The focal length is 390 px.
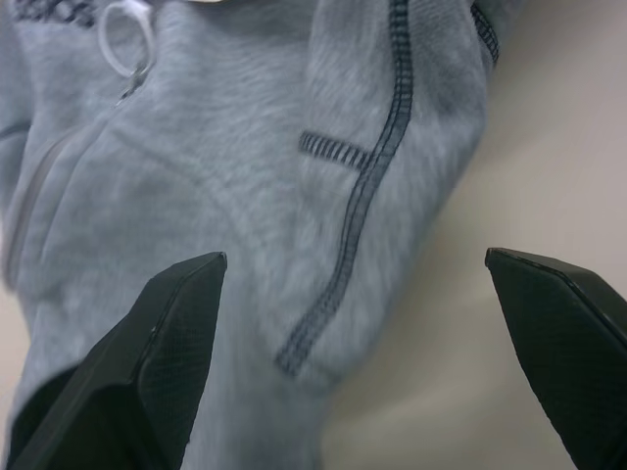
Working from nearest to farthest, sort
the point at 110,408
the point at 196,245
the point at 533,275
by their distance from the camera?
1. the point at 110,408
2. the point at 533,275
3. the point at 196,245

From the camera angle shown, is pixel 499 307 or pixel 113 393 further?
pixel 499 307

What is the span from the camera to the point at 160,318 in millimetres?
67

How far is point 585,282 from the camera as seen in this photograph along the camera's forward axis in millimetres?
72

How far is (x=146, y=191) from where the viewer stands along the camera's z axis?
131 millimetres

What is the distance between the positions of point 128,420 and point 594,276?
86 mm

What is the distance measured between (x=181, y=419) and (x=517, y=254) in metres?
0.082

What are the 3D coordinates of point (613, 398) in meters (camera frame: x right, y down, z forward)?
(0.049, 0.026, 0.062)

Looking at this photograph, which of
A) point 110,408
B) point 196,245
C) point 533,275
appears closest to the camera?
point 110,408

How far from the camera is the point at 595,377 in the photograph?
0.065m

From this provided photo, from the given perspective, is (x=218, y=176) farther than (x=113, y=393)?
Yes

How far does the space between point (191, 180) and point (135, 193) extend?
0.067 feet

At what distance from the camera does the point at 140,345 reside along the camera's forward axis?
0.204 ft

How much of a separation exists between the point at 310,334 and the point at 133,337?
0.039 meters

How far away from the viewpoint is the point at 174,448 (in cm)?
6.6

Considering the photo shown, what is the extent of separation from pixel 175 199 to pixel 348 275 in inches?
2.85

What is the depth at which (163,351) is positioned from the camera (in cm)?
6.5

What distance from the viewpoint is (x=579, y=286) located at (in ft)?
0.234

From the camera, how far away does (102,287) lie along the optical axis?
0.142m

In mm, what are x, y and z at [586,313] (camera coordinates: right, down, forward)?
(48, 14, 67)

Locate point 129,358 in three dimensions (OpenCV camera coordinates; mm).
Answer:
(-29, 19, 60)

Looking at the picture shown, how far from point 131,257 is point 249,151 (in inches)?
2.18
